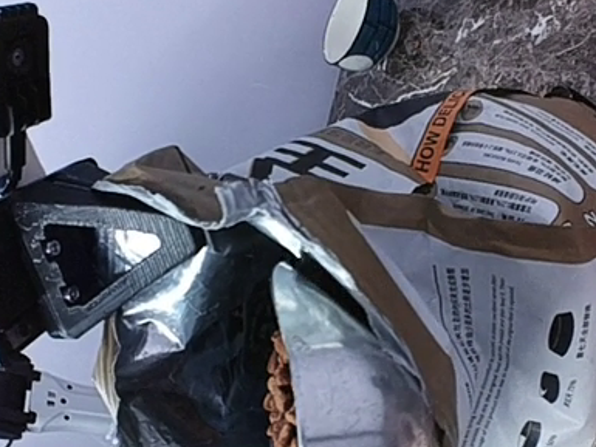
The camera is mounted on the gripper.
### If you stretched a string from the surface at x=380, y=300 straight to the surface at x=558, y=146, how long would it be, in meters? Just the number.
0.132

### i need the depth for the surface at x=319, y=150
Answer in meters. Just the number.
0.234

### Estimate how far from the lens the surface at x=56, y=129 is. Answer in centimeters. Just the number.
67.7

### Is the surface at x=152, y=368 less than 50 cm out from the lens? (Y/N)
Y.

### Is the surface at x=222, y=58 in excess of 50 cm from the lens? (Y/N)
Y.

